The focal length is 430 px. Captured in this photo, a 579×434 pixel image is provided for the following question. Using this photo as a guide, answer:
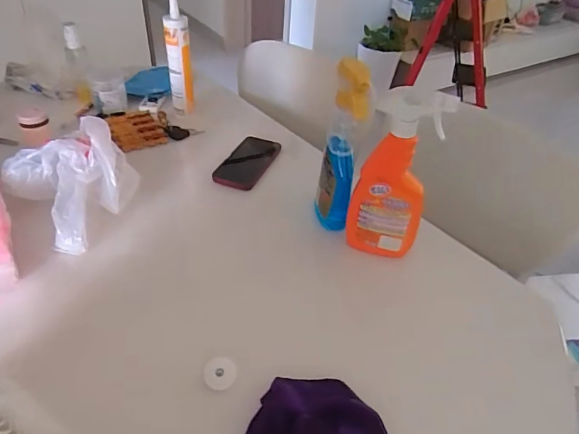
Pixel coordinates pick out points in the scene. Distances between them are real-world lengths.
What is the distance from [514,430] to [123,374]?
0.468 metres

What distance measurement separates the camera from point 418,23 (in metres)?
2.483

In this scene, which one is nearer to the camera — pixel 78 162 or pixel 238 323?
pixel 238 323

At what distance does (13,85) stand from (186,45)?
0.468m

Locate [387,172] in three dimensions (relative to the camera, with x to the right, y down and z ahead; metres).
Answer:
(0.133, -0.060, 0.582)

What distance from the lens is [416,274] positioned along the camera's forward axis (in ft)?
2.130

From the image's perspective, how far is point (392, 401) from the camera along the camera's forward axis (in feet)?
1.736

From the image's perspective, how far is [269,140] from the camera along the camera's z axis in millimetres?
903

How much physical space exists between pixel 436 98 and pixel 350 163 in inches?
6.93

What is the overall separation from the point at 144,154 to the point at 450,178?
2.023ft

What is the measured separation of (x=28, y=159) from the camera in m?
0.642

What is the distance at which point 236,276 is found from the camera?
64.4 centimetres

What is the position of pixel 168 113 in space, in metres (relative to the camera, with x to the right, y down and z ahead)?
(-0.271, -0.231, 0.960)

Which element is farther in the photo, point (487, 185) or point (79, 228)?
point (487, 185)

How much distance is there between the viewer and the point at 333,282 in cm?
64.3

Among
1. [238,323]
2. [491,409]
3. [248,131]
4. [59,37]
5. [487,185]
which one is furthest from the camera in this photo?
[59,37]

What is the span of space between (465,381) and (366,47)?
7.815ft

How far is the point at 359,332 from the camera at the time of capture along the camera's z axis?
23.45 inches

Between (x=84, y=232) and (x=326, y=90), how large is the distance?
77.2cm

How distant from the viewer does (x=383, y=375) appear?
0.551m

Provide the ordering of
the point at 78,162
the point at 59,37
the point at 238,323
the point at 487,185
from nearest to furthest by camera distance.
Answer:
the point at 238,323 < the point at 78,162 < the point at 487,185 < the point at 59,37

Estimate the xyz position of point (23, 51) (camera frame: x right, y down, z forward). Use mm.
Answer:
(-933, -582, 1505)

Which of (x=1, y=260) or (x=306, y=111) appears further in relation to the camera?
(x=306, y=111)
